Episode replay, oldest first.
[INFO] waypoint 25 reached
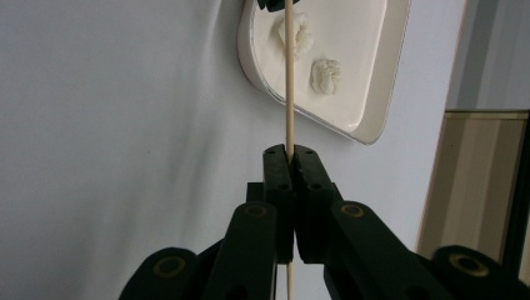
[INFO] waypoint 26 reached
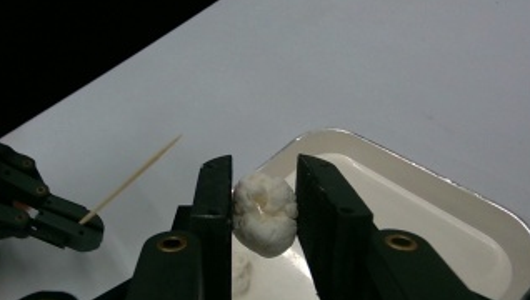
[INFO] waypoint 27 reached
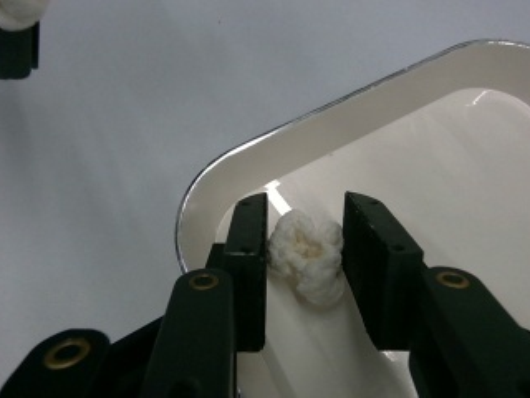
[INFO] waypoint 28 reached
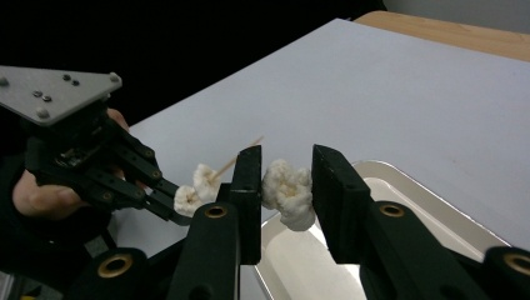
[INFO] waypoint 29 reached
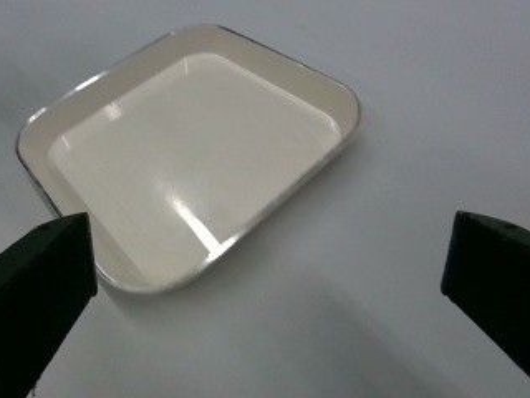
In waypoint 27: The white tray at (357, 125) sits 13.0 centimeters from the camera.
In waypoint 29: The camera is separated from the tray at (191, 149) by 19.6 centimeters.
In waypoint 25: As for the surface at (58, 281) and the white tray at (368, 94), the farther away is the white tray at (368, 94).
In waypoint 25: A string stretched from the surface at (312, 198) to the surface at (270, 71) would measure 9.0 centimeters.
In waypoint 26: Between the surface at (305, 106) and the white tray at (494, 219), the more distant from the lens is the surface at (305, 106).
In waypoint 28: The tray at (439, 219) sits 21.1 centimeters from the camera.
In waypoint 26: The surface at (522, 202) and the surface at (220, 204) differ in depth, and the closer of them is the surface at (220, 204).
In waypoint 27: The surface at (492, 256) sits 11.1 centimeters from the camera.
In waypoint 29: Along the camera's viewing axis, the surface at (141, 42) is 27.0 centimeters out.
